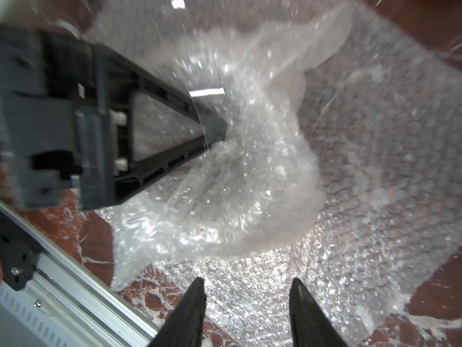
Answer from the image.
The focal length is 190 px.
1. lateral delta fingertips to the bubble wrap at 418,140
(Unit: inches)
right by 5.6 inches
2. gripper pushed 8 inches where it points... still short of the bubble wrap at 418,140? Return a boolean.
false
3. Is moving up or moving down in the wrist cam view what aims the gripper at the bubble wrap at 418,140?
up
